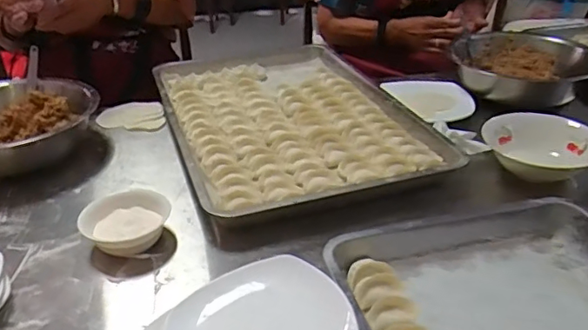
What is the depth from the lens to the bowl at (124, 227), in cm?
70.4
